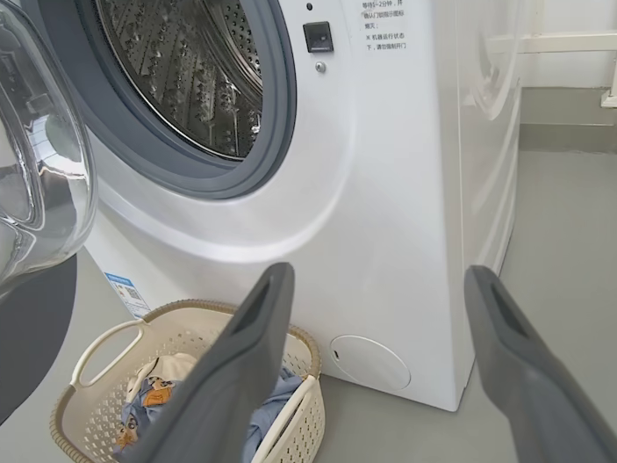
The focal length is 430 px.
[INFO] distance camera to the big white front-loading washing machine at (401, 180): 34.1 cm
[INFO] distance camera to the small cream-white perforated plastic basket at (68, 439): 49.6 cm
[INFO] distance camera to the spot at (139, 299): 73.1 cm
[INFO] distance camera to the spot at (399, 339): 46.9 cm
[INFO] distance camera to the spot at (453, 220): 36.5 cm
